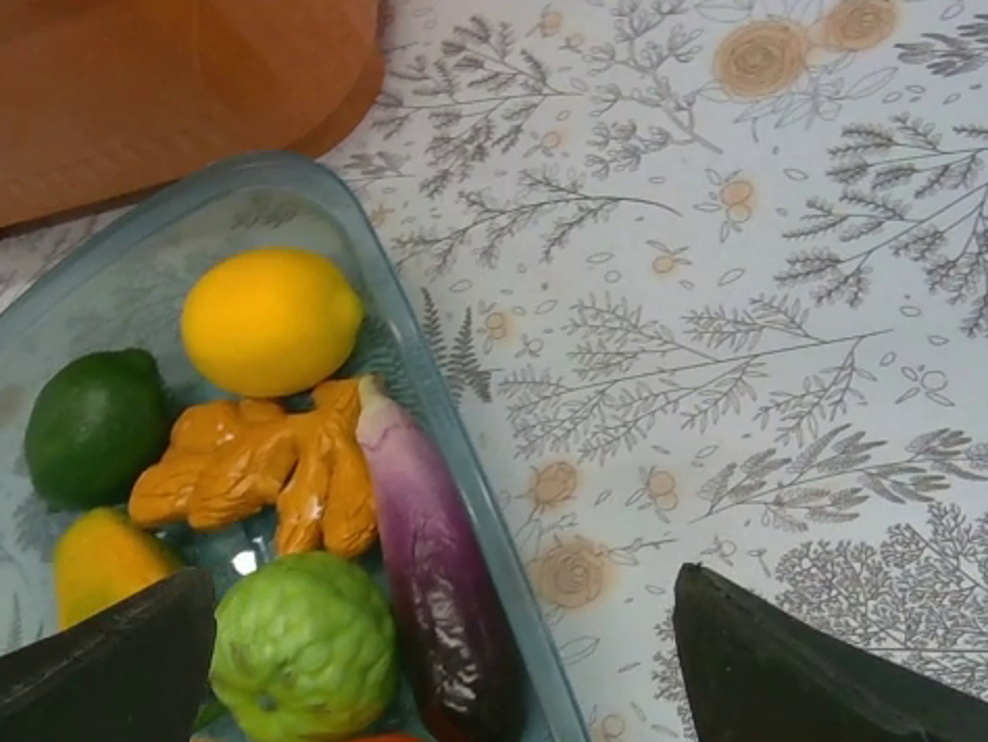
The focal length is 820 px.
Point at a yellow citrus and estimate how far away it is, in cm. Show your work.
Position in the image: (272, 319)
Edges: (191, 362), (348, 283)
Span in pixels = sqrt((348 - 191)^2 + (362 - 283)^2) = 176 px
Physical span ≈ 8.1 cm
Depth = focal length * physical span / span in pixels = 820 * 8.1 / 176 = 37.7 cm
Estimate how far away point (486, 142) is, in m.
0.40
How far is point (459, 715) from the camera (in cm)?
29.7
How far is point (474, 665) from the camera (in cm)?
29.8
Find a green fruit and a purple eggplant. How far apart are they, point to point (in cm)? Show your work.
Green fruit: at (305, 674), depth ≈ 28.7 cm
Purple eggplant: at (457, 642), depth ≈ 30.1 cm
Offset across the image ≈ 5.4 cm
Depth offset = 30.1 - 28.7 = 1.4 cm
Distance = sqrt(offset across the image^2 + depth offset^2) = sqrt(5.4^2 + 1.4^2) = 5.6 cm
